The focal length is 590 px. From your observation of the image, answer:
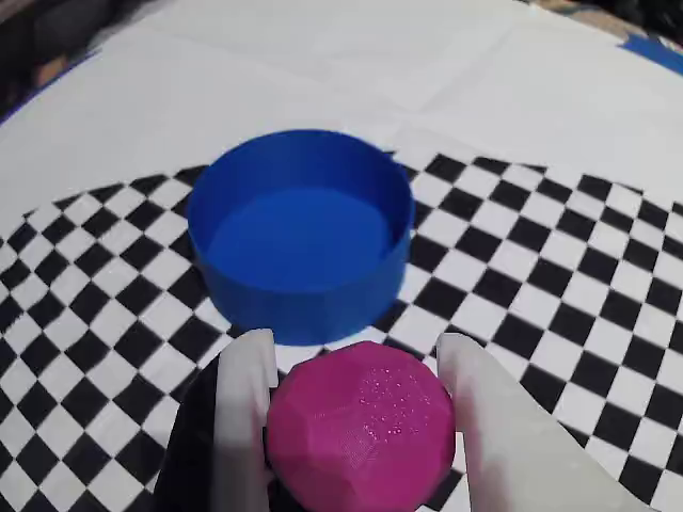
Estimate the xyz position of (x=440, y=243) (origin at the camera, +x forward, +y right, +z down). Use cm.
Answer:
(29.3, 2.8, -0.4)

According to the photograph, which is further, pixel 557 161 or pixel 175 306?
pixel 557 161

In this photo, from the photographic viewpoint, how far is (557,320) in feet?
0.860

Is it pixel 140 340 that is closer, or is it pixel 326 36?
pixel 140 340

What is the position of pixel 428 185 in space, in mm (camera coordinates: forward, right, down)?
(321, 25, -37)

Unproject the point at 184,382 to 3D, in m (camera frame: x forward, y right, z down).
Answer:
(0.236, -0.087, 0.057)

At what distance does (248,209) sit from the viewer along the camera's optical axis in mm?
305

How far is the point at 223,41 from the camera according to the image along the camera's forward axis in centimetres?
43.6

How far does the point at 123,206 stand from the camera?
307 mm

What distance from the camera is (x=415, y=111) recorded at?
36.8 cm

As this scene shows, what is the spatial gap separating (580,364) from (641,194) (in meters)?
0.132

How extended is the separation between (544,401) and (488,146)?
6.63 inches

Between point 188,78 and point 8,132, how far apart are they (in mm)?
162

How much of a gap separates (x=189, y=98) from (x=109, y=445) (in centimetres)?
25.4

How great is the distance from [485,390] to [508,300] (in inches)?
7.22

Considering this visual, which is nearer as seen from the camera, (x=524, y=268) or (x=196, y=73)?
(x=524, y=268)

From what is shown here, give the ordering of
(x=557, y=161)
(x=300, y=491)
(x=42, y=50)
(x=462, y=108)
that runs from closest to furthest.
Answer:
(x=300, y=491) → (x=557, y=161) → (x=462, y=108) → (x=42, y=50)

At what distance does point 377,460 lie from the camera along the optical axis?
0.289 ft

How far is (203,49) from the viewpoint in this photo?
1.401 ft

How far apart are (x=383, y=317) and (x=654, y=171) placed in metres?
0.205

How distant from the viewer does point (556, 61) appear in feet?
1.379

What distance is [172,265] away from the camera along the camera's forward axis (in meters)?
0.279

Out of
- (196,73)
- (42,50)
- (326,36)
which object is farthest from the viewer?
(42,50)
